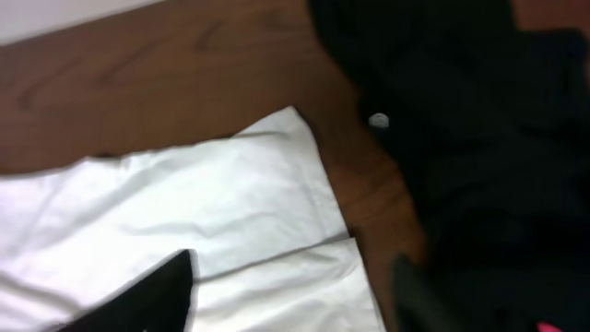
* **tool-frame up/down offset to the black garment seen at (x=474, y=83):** Up by 2.9 cm
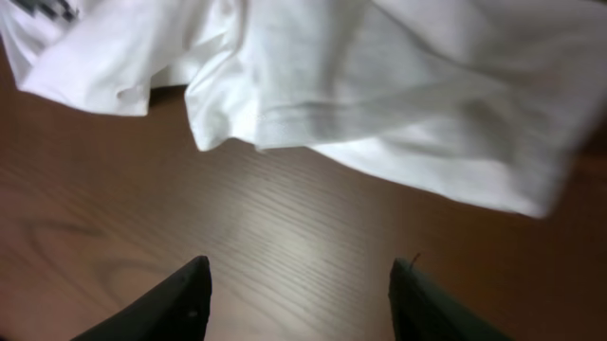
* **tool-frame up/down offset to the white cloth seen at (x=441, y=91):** Up by 3.8 cm
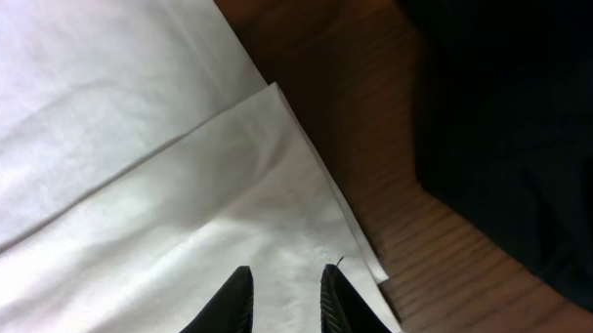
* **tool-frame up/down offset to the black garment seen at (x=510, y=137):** Up by 3.7 cm
